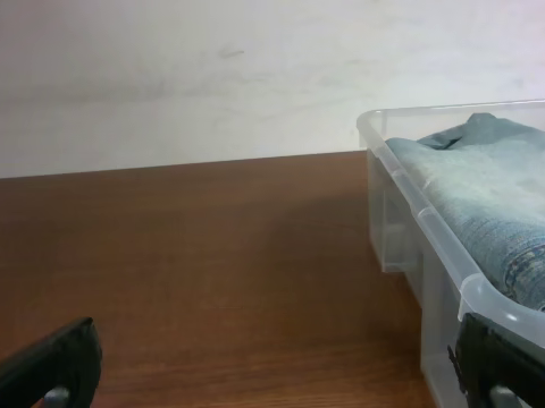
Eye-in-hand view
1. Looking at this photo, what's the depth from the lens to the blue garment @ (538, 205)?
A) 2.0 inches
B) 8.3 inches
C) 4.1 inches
B)
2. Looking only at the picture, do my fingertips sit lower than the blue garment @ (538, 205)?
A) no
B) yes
B)
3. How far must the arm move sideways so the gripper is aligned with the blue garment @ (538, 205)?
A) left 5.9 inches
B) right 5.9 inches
B)
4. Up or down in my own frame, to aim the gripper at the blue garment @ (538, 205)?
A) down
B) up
A)
